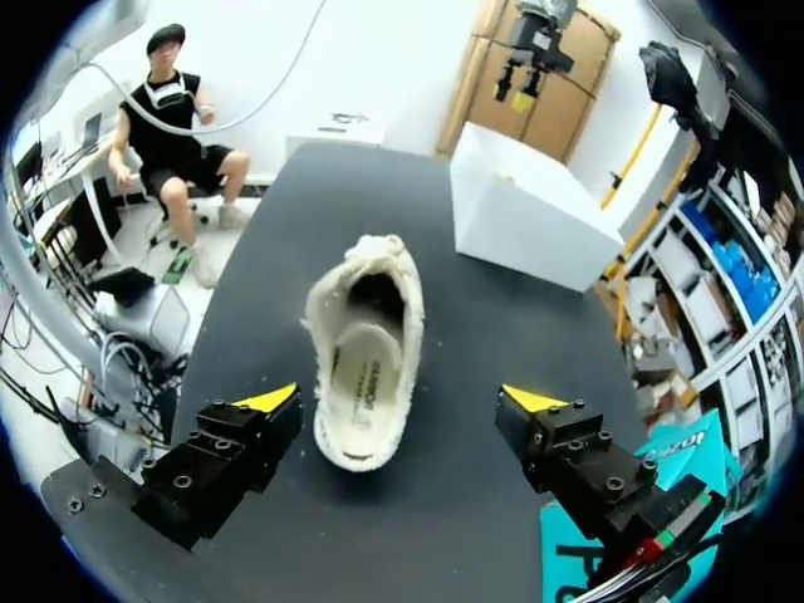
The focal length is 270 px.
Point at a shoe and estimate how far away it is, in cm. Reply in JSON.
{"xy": [362, 364], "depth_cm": 24.3}
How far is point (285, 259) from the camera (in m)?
0.33
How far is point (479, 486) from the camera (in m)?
0.21
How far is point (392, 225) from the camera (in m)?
0.43
